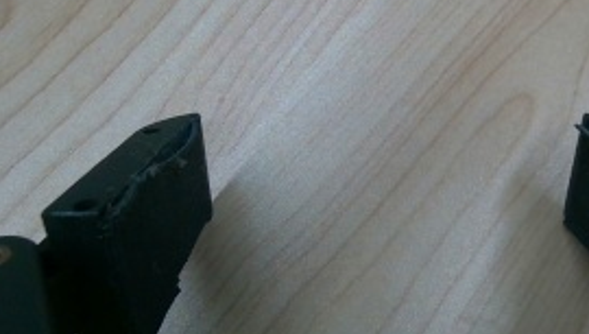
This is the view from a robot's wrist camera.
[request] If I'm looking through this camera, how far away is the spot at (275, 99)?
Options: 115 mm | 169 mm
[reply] 115 mm
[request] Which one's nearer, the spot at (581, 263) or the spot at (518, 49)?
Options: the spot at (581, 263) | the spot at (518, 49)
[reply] the spot at (581, 263)
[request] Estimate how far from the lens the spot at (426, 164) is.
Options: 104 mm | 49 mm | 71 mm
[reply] 104 mm
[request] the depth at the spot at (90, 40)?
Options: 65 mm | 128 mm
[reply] 128 mm
